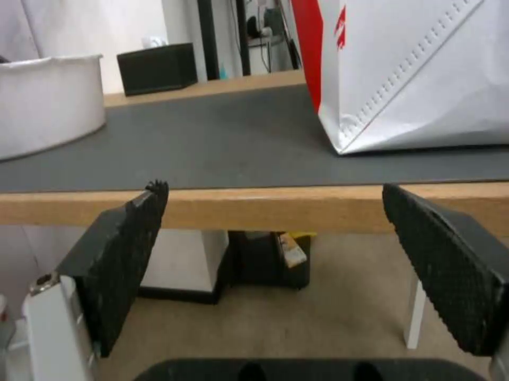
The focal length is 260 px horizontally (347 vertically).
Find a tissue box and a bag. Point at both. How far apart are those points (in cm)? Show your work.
Tissue box: pixel (158, 68), depth ≈ 76.9 cm
Bag: pixel (414, 74), depth ≈ 20.8 cm
Offset in the image plane ≈ 47.1 cm
Depth offset = 76.9 - 20.8 = 56.1 cm
Distance = √(offset in the image plane² + depth offset²) = √(47.1² + 56.1²) = 73.3 cm
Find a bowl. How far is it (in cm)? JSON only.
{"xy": [48, 100], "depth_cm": 37.1}
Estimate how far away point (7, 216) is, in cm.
30.5
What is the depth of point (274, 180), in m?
0.242
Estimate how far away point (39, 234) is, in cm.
112.7
